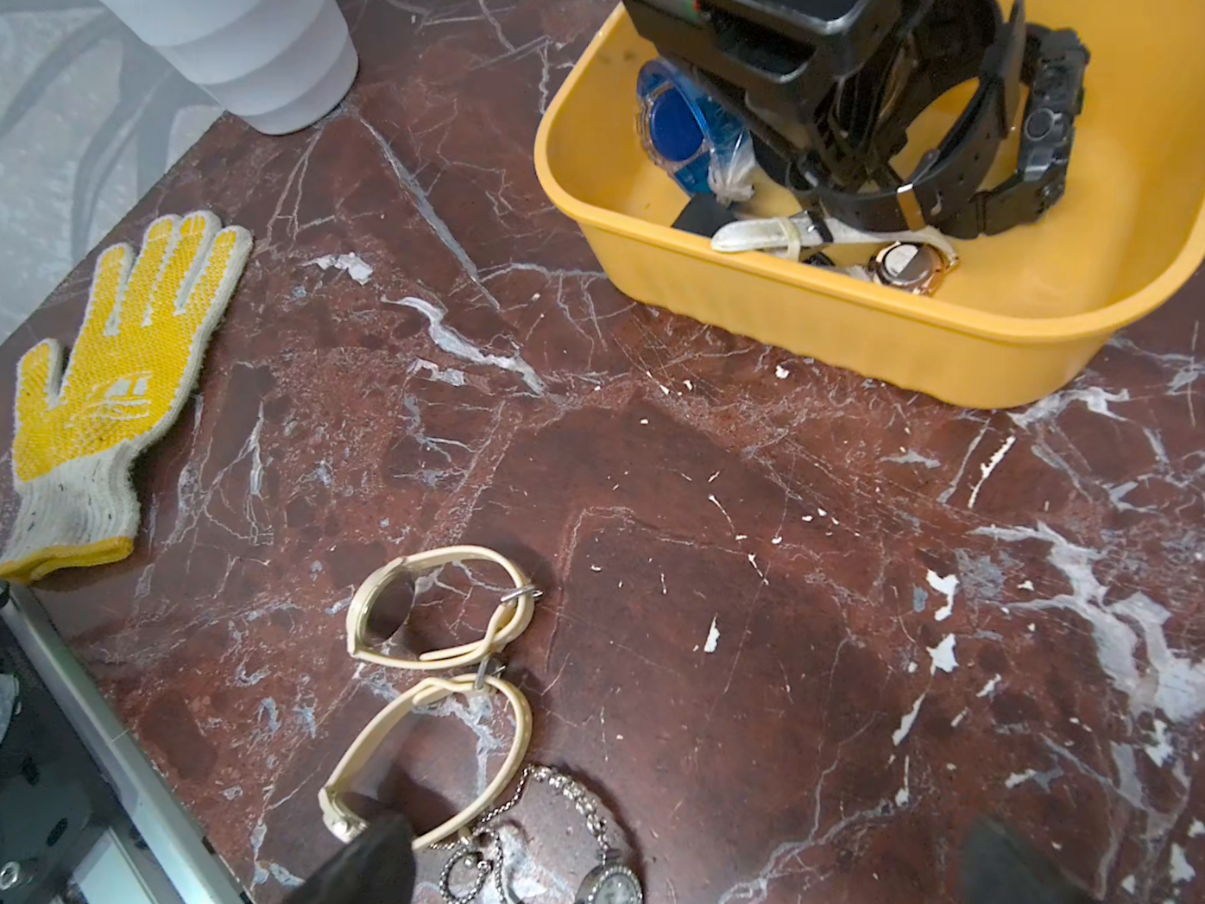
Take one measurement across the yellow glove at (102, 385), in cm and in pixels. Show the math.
Real size ≈ 23.4 cm
Endpoints: (25, 581), (170, 216)
Size in pixels = √((170 - 25)² + (581 - 216)²) = 393 px
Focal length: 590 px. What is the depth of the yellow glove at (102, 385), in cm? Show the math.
Distance from the camera = focal length · real size / size in pixels = 590 · 23.4 / 393 = 35.1 cm
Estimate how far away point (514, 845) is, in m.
0.217
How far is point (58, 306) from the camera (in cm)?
39.8
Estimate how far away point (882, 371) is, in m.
0.232
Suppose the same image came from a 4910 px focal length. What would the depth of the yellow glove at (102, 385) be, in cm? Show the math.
Distance from the camera = focal length · real size / size in pixels = 4910 · 23.4 / 393 = 292.4 cm
